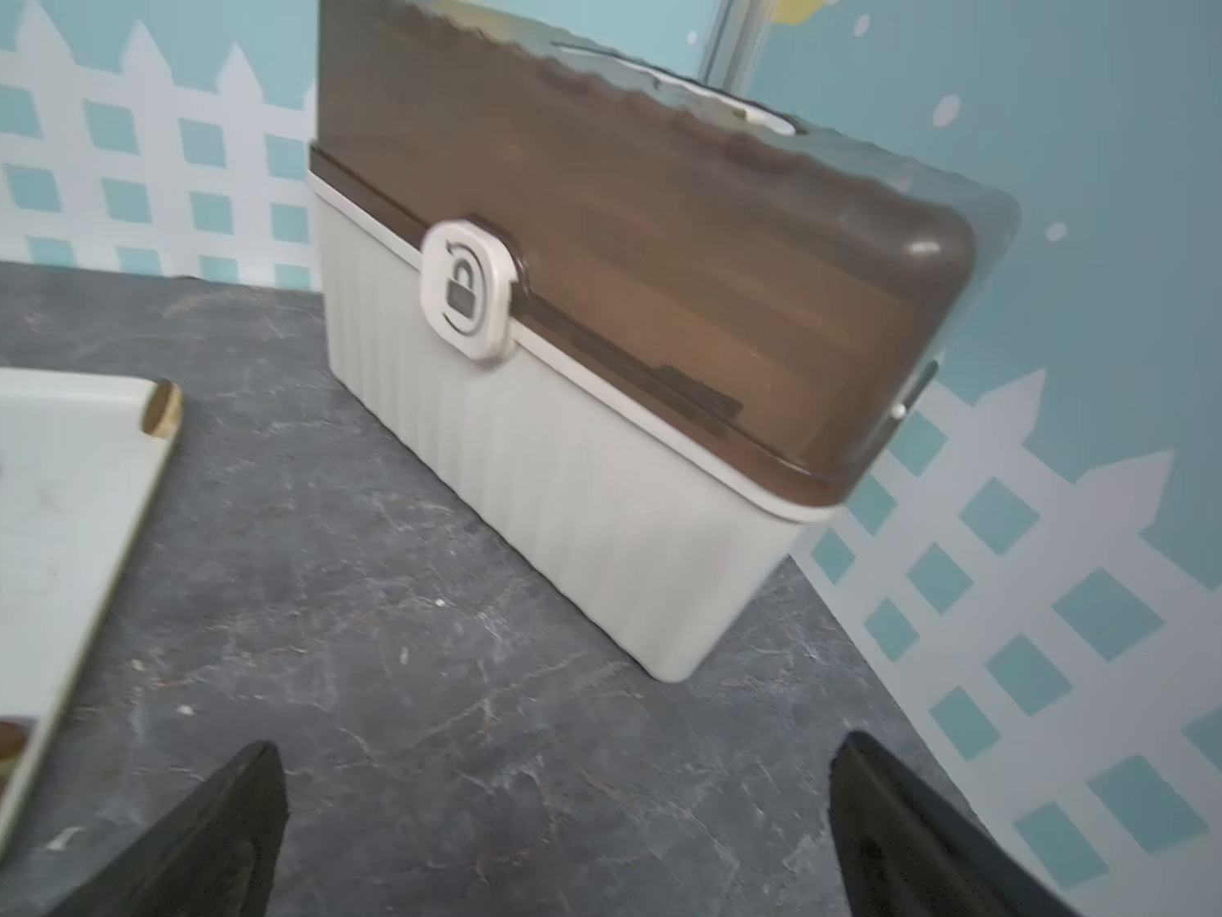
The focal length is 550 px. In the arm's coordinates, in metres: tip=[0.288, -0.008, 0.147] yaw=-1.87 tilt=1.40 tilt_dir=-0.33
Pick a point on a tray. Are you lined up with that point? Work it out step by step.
Tray: pixel (37, 537)
Where the gripper would land if lowered straight down: below the picture
Offset right in the picture ≈ -0.217 m
Offset up in the picture ≈ 0.138 m
Picture right, in the arm's axes = (cos(yaw), sin(yaw)) = (cos(-1.87), sin(-1.87)) = (-0.295, -0.956)
Picture up, in the arm's axes = (-sin(yaw), cos(yaw)) = (0.956, -0.295)
Move = offset right × picture right + offset up × picture up = -0.217 × (-0.295, -0.956) + 0.138 × (0.956, -0.295) = (0.196, 0.167) m
Target = tip + move = (0.288, -0.008) + (0.196, 0.167) = (0.484, 0.159) m
Length of the move = √(0.196² + 0.167²) = 0.257 m
Lined up (within 0.02 m)? 0.257 ≥ 0.02, so no
